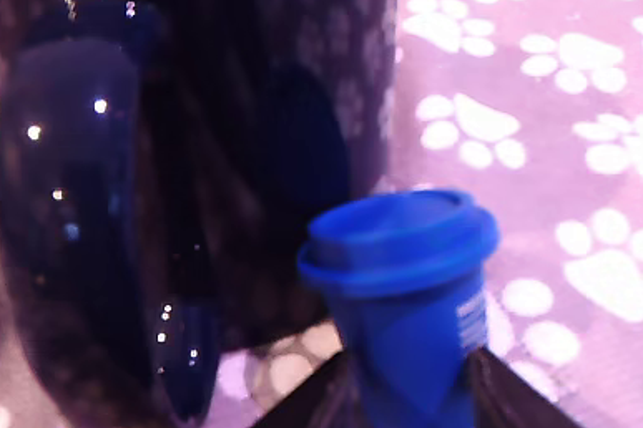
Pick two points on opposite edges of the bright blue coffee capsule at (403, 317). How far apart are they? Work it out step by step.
Actual size ~ 2.8 cm
Opposite edges: (329, 308), (486, 328)
Size in the image = sqrt((486 - 329)**2 + (328 - 308)**2) = 158 px
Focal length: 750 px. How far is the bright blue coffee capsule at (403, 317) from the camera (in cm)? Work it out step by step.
Depth = focal length * actual size / size in the image = 750 * 2.8 / 158 = 13.3 cm
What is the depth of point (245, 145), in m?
0.12
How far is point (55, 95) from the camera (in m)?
0.09
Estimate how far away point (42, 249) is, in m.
0.09
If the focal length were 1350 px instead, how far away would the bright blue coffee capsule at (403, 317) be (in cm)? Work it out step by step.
Depth = focal length * actual size / size in the image = 1350 * 2.8 / 158 = 23.9 cm
